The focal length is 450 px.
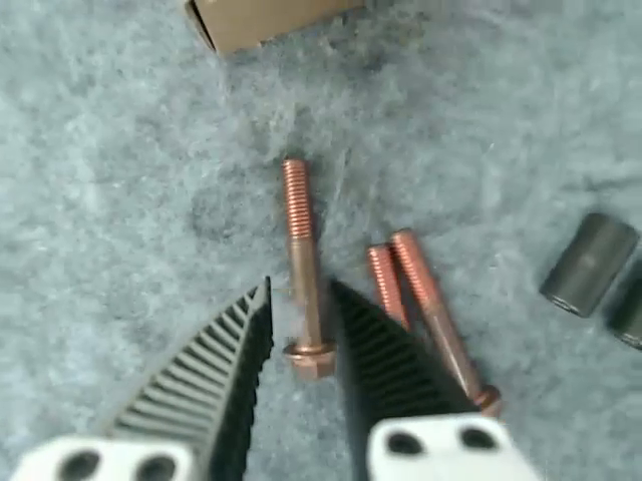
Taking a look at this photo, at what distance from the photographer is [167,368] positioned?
0.10 metres

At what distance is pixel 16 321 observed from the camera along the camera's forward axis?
15.7 centimetres

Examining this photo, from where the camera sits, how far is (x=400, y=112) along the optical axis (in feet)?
0.51

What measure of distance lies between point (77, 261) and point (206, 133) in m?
0.06

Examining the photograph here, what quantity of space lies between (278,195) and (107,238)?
0.198ft

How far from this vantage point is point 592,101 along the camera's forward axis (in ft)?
0.51

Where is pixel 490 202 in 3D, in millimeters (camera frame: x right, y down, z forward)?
(59, -14, 159)

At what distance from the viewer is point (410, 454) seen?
7.4 centimetres

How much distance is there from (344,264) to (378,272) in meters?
0.01

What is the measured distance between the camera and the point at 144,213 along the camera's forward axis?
6.13 inches

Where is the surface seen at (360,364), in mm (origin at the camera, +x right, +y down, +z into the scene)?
(8, 26, 98)

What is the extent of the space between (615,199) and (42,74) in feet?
0.66

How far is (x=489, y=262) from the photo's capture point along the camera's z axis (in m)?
0.16

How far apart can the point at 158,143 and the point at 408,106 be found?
0.09 meters

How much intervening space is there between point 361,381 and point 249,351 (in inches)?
1.06

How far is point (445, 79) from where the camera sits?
0.507ft

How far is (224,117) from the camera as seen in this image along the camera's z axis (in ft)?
0.51

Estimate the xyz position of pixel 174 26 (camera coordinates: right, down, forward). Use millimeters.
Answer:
(-49, -72, 152)
